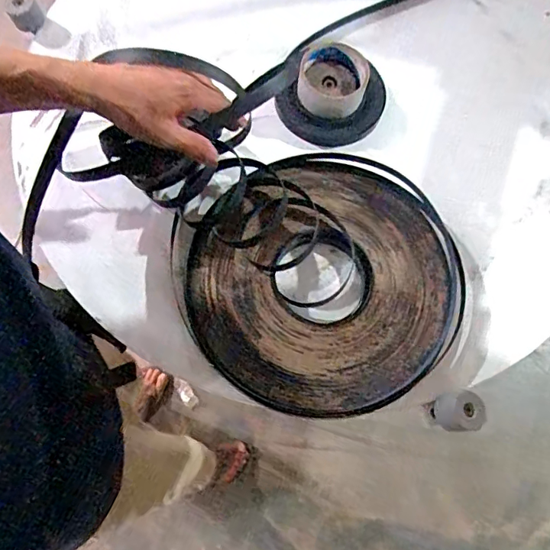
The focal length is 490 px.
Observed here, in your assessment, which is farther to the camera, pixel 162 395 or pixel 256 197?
pixel 162 395

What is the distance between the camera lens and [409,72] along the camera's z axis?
29.13 inches

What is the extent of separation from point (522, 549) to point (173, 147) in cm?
150.4

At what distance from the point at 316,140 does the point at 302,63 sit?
9.2cm

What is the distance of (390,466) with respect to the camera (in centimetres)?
136.8

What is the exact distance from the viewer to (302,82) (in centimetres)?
59.2

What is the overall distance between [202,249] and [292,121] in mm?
207

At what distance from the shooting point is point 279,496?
1.374 m

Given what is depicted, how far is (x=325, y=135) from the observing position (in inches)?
24.22

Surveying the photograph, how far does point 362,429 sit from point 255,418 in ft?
1.022

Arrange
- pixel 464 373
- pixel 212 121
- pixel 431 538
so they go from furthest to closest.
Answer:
pixel 431 538, pixel 464 373, pixel 212 121

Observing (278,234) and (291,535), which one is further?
(291,535)

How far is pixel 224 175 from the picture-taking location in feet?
1.955

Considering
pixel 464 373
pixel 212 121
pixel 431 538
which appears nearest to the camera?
pixel 212 121

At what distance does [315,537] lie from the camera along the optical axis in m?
1.335

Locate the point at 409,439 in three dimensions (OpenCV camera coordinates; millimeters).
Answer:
(378, 461, 1363)

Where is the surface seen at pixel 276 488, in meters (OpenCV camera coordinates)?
(0.003, 0.606, 1.381)

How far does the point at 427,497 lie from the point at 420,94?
42.53 inches

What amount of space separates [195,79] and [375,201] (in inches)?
9.80

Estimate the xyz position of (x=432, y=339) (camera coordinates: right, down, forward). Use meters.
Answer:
(0.174, 0.071, 0.536)

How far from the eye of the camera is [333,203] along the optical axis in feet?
1.922

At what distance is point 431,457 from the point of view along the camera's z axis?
1.352m
